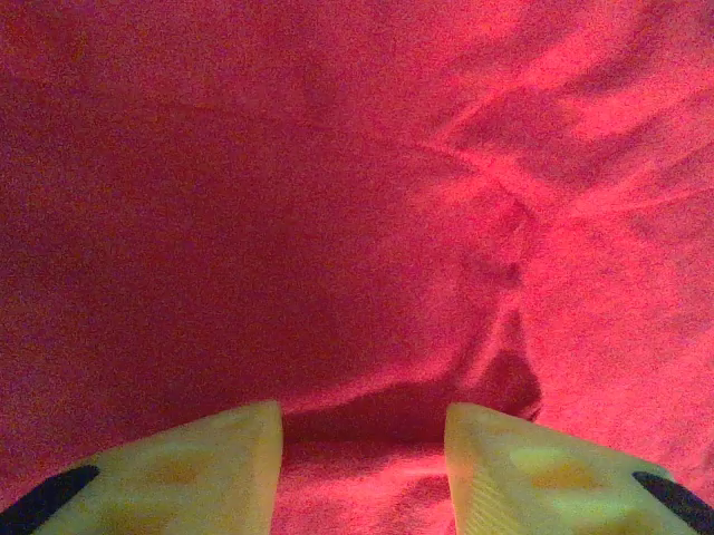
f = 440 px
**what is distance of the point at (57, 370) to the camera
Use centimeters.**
8.6 centimeters.

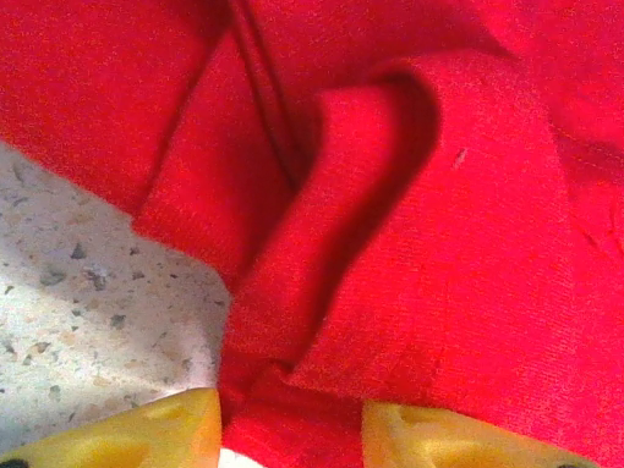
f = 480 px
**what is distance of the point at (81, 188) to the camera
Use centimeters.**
8.2 centimeters.

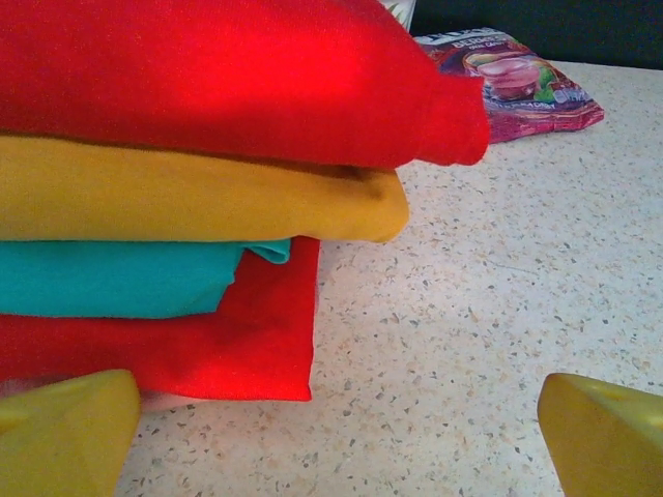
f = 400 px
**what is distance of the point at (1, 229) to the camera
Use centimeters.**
10.3 centimeters.

